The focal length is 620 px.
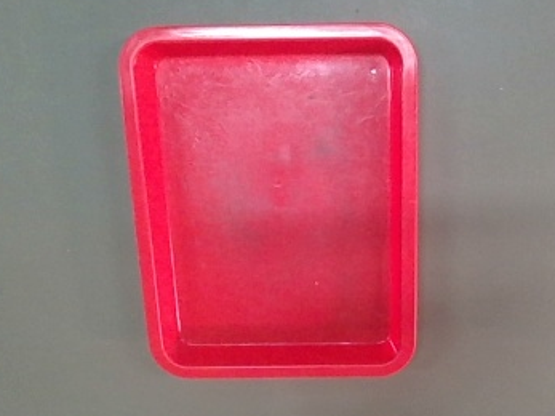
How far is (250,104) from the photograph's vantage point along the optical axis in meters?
0.597

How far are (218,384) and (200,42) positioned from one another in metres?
0.342

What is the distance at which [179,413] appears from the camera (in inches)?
26.37

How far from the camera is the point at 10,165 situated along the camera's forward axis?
2.113 ft

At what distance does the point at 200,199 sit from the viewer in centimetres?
62.1

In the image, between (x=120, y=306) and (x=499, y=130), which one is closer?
(x=499, y=130)

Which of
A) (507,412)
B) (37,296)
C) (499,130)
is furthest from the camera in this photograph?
(37,296)

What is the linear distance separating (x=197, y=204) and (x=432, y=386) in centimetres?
30.5

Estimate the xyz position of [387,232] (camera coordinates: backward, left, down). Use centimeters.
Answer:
(-59.9, -10.8, 2.4)

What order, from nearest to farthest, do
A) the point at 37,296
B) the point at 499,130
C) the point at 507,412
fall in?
the point at 499,130 < the point at 507,412 < the point at 37,296

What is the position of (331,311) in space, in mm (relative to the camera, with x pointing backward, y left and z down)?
(-623, -56, 105)

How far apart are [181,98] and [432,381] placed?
377 millimetres

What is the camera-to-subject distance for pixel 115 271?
64.9 centimetres

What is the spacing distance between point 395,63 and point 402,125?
55 mm

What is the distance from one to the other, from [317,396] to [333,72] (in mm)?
329

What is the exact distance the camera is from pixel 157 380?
0.665 m

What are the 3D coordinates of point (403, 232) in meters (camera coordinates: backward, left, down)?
(-0.574, -0.119, 0.023)

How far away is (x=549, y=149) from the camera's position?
56.3 cm

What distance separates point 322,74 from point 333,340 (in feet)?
0.861

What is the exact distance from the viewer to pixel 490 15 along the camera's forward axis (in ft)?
1.807

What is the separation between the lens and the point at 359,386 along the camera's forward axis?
0.635 meters

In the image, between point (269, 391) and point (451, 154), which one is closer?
point (451, 154)

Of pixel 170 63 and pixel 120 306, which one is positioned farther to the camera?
pixel 120 306
